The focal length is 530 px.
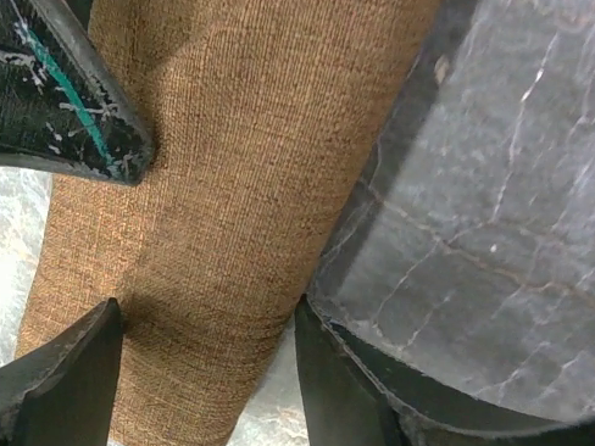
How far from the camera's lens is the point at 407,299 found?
5.76 inches

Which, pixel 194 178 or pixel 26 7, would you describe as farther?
pixel 194 178

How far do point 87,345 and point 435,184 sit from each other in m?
0.09

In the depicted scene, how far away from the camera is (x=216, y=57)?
121mm

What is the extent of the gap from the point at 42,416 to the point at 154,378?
0.07 m

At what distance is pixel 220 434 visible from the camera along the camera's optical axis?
0.15m

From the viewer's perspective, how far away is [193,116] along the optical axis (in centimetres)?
12.6

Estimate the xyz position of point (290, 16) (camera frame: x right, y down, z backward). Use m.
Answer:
(-0.002, -0.044, -0.116)

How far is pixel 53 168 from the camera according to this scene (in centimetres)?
11.5

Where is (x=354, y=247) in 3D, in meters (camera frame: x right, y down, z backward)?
(0.015, 0.007, -0.148)

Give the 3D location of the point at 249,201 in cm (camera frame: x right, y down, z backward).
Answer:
(-1.2, -0.5, -12.8)

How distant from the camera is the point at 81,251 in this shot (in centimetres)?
14.4

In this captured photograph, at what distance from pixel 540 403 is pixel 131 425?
112mm

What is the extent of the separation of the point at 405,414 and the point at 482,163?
7.8 centimetres

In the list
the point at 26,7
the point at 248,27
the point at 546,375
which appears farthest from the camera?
the point at 546,375

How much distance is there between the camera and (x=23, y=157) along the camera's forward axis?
0.11 metres

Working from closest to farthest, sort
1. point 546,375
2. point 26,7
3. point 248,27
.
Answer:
point 26,7 → point 248,27 → point 546,375

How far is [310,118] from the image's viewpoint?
122 mm

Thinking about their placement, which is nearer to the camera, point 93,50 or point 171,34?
point 93,50

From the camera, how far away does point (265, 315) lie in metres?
0.14

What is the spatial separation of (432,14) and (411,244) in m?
0.06

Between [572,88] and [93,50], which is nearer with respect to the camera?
[93,50]

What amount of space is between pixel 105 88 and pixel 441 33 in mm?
79
